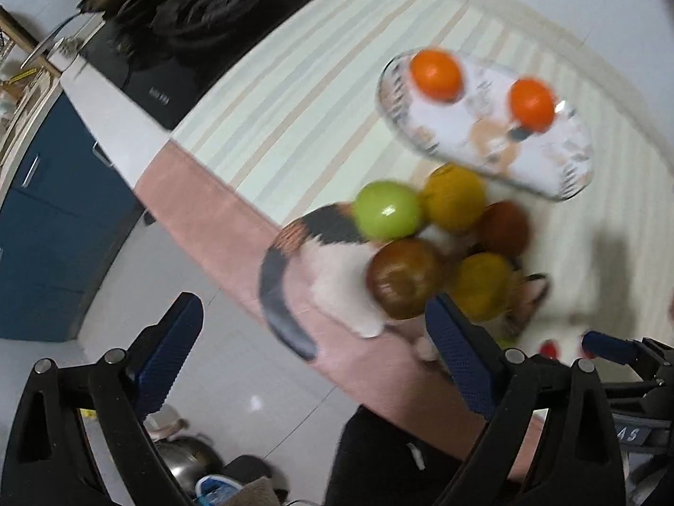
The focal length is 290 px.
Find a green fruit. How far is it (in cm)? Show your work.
Position in the image: (387, 207)
Endpoints: (354, 216), (420, 203)
Apparent size = sqrt((420 - 354)^2 + (216 - 203)^2) = 67 px
Actual size: about 5.6 cm
Distance from the camera = focal length * actual size / apparent size = 290 * 5.6 / 67 = 24.2 cm
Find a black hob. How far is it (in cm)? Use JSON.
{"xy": [193, 47], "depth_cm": 41.3}
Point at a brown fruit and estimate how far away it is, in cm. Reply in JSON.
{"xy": [403, 275], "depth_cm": 20.6}
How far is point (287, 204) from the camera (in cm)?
30.0
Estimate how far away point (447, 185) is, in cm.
21.7
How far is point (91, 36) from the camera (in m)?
0.606
